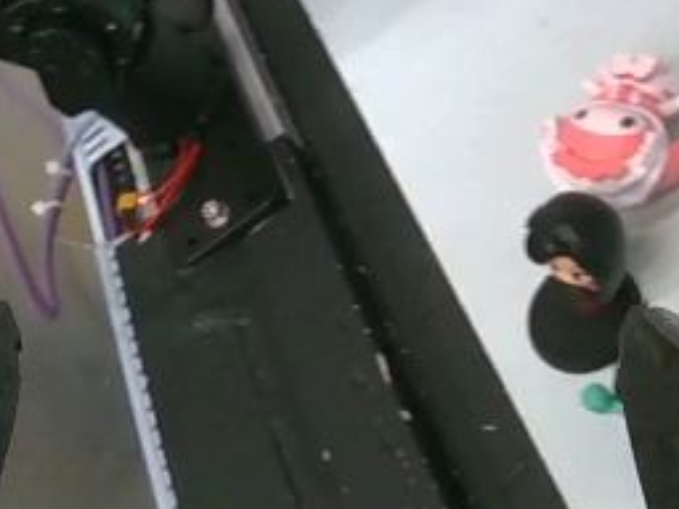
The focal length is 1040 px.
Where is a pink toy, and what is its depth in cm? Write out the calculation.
Pixel: (614, 152)
Endpoints: (588, 101), (674, 187)
Size in pixels = sqrt((674 - 588)^2 + (187 - 101)^2) = 122 px
Physical size ≈ 4.6 cm
Depth = focal length * physical size / size in pixels = 1040 * 4.6 / 122 = 39.2 cm
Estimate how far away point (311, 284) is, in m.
0.483
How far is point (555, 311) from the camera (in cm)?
40.7
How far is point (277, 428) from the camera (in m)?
0.460
